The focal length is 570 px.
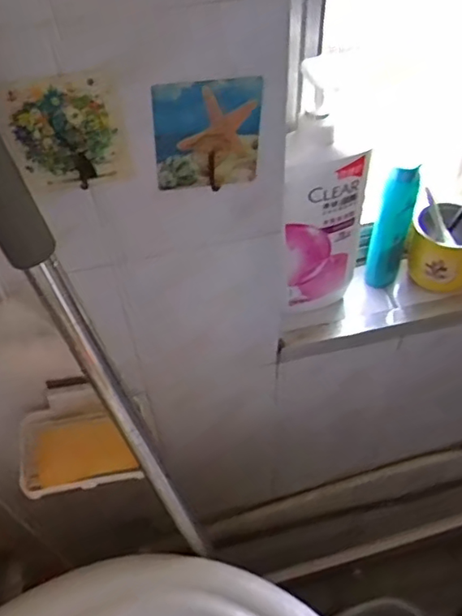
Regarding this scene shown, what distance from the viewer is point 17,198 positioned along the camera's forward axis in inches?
13.80

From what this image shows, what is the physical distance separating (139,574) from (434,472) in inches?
27.72

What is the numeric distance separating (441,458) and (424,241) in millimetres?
531

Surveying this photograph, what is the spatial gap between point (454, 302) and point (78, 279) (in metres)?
0.457

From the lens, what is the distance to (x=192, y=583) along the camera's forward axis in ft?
2.088

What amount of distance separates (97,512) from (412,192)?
628mm

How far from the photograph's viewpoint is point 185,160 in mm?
419

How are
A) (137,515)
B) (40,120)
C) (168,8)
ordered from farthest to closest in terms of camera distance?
(137,515)
(40,120)
(168,8)

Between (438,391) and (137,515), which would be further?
(438,391)

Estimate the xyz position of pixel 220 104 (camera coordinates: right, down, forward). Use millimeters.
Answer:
(-7, -143, 392)

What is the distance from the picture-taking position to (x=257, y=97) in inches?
15.39

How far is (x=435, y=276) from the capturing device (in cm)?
65.5

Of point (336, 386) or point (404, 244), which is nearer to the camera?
point (404, 244)

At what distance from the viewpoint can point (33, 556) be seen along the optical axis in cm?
81.4

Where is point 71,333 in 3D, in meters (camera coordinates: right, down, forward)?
(-0.120, 0.019, 0.425)

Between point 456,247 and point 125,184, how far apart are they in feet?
1.287

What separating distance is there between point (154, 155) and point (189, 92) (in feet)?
0.177

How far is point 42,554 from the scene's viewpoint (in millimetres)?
814

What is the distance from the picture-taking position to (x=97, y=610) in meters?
0.601

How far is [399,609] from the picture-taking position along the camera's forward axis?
119.3cm

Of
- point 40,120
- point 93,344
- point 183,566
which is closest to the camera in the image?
point 40,120

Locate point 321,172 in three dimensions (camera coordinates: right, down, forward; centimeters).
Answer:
(8.4, -12.6, 52.4)
